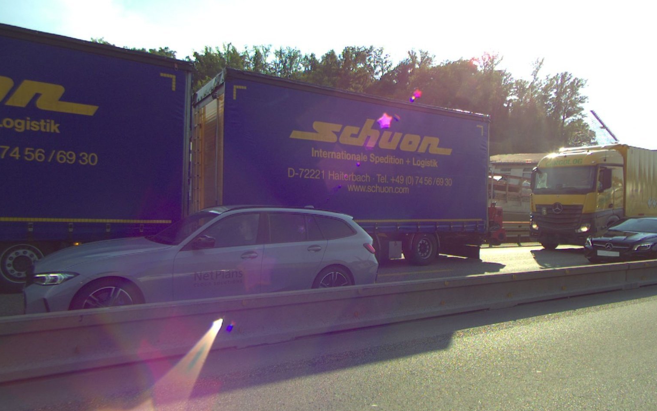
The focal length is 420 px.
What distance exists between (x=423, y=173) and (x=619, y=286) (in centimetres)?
475

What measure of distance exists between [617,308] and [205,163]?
796cm

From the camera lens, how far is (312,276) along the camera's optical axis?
5763 millimetres

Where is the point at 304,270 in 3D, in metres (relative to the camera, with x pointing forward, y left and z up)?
(5.71, 0.33, -0.84)

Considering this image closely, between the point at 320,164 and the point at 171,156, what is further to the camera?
the point at 320,164

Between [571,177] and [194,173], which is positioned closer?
[194,173]

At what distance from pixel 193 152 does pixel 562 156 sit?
44.5ft

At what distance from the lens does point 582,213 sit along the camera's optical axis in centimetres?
1539

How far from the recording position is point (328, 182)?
31.0 ft

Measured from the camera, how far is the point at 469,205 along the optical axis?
12.0 meters

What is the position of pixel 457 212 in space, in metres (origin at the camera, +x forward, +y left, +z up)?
(11.76, -3.54, -0.18)

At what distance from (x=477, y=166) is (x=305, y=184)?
5580mm

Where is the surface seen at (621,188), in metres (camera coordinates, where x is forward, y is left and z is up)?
(16.37, -11.10, 0.61)

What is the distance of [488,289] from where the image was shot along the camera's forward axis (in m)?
6.62

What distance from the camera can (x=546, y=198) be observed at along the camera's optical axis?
1637cm

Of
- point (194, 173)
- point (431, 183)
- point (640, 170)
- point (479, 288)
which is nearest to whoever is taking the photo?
point (479, 288)

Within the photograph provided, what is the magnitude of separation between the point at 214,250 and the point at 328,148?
493 cm

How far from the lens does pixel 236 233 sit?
6.80 metres

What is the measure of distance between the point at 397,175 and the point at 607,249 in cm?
674

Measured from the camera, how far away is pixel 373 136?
1014cm

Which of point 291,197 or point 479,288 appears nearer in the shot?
point 479,288

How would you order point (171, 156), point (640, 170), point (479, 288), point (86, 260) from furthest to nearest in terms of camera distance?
point (640, 170)
point (171, 156)
point (479, 288)
point (86, 260)

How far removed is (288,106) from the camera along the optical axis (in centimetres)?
892
